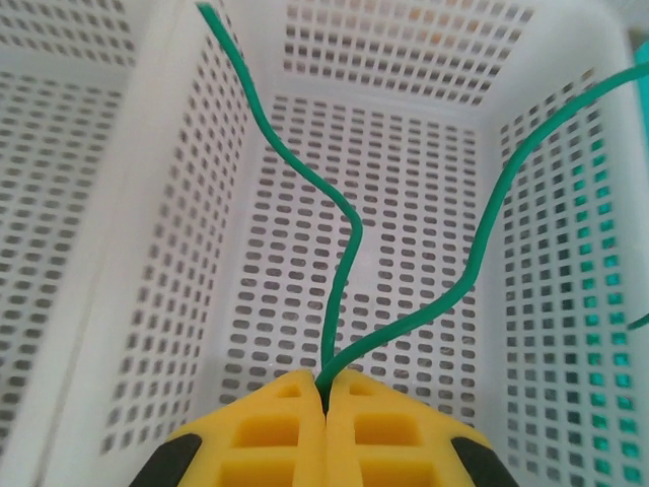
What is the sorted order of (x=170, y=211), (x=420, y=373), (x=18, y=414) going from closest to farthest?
(x=18, y=414)
(x=170, y=211)
(x=420, y=373)

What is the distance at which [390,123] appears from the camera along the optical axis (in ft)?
1.067

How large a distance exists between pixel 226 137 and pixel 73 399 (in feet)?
0.563

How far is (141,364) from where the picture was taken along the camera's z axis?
183mm

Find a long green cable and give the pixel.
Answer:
(354, 245)

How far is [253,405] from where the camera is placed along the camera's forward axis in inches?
2.94

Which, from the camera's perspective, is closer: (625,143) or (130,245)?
(130,245)

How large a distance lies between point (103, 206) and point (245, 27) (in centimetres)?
16.3

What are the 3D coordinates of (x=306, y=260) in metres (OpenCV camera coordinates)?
(-0.009, 0.011, 0.282)

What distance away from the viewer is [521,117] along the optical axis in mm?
300

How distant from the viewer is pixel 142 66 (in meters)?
0.201

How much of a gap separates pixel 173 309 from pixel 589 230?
239 mm

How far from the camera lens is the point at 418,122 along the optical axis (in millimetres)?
331

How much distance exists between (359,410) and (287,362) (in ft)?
0.646

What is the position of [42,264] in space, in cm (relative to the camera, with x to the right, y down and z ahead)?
(-18.4, 1.3, 26.2)

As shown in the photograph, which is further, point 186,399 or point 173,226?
point 186,399

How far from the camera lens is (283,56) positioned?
303mm

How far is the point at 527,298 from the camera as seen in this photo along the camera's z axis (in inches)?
10.31
